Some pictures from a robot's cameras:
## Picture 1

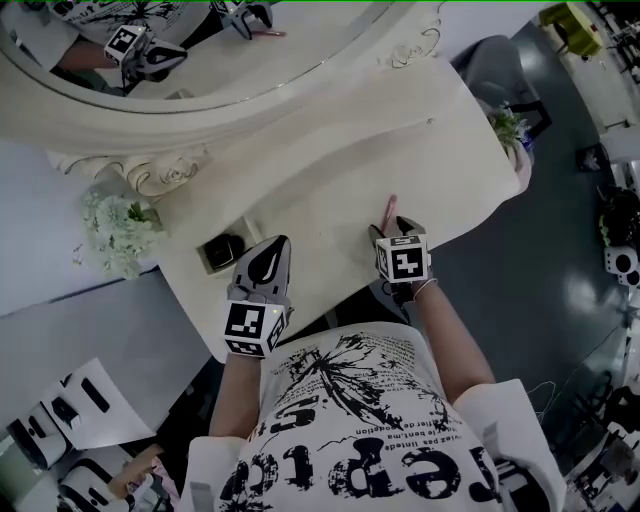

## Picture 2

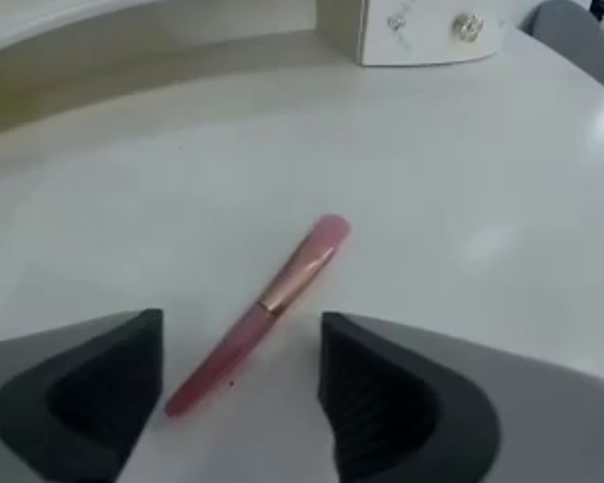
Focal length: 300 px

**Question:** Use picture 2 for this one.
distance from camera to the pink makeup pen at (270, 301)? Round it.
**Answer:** 13 cm.

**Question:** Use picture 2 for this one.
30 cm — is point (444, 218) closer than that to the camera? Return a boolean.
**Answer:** True

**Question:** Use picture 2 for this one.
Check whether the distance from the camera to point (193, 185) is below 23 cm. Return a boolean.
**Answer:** True

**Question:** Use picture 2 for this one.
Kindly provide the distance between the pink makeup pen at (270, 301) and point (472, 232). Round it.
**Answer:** 11 cm.

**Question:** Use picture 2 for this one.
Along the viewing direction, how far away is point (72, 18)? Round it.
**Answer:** 12 cm.

